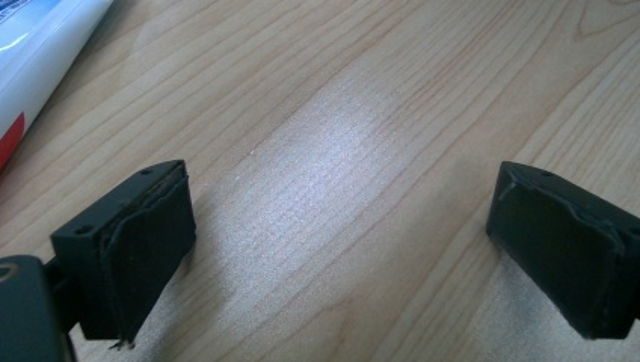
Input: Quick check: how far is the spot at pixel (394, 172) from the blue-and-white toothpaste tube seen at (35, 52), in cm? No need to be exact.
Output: 12 centimeters.
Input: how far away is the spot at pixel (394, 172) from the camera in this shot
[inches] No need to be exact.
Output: 4 inches.
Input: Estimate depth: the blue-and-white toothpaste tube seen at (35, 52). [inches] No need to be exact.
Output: 4 inches.
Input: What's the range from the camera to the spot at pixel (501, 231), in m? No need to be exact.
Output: 0.09 meters.
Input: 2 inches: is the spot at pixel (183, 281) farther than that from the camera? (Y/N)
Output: Y.
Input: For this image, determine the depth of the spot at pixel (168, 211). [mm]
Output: 75 millimeters.
